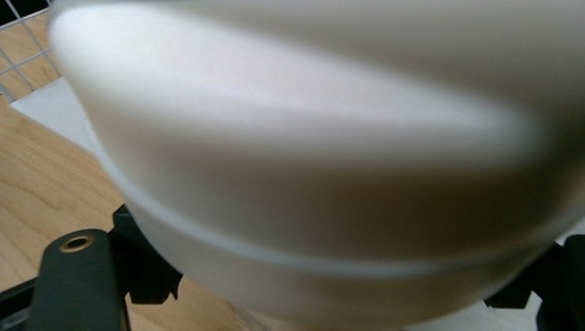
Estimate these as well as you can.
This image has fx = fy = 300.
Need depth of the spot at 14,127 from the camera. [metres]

Maybe 0.243 m.

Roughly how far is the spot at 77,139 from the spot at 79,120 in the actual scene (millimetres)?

Roughly 22 mm.

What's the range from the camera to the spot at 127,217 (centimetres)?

Maybe 7.6 cm.

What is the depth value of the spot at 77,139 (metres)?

Looks like 0.207 m.

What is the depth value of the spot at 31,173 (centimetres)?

20.9 cm.

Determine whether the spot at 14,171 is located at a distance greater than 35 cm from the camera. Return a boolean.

False

